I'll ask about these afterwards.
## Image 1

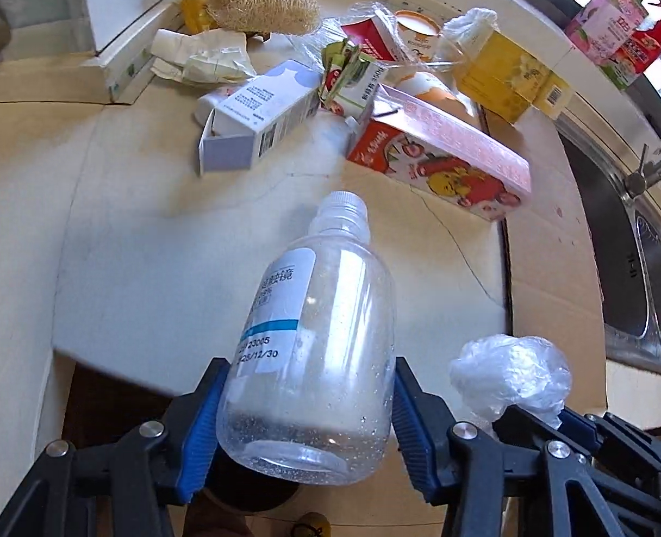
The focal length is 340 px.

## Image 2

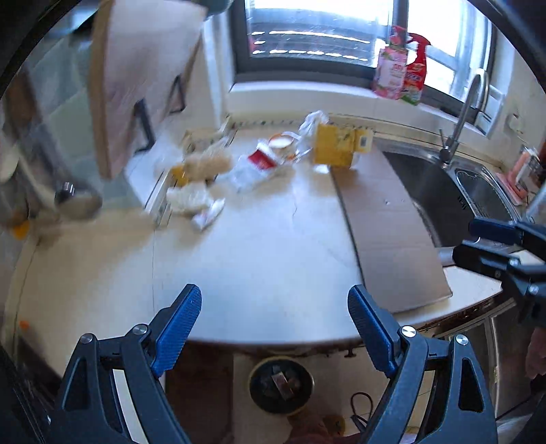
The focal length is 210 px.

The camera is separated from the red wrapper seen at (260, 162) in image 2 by 402 millimetres.
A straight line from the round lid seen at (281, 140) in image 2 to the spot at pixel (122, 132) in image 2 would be 295 millimetres long.
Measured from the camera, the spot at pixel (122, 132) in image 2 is 187 millimetres away.
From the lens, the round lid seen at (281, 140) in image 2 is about 395 millimetres away.
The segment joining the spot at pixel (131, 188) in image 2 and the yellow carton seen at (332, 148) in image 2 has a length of 382 millimetres.
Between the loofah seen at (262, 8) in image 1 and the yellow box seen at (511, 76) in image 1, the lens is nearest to the loofah.
